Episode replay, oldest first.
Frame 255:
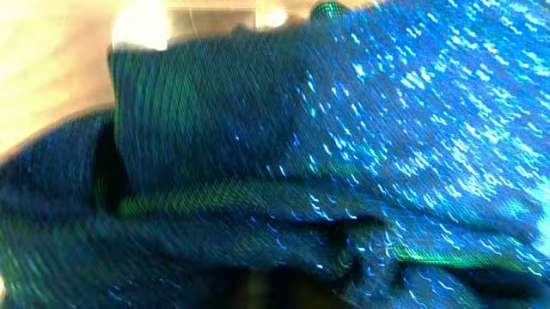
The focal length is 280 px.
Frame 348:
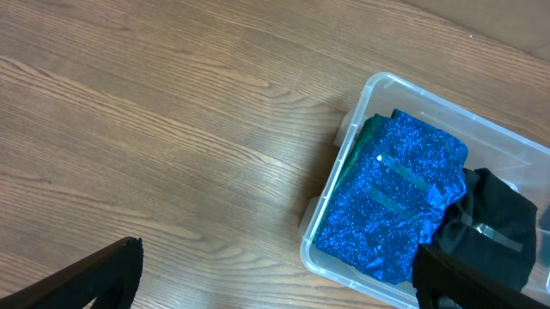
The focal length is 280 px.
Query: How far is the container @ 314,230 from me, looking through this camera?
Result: Roughly 344 mm from the viewpoint.
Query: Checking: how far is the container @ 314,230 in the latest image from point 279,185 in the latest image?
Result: Roughly 146 mm in a straight line.
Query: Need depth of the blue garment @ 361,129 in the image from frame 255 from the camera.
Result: Looks like 84 mm.
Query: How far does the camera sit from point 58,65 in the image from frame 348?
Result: Roughly 467 mm from the viewpoint.
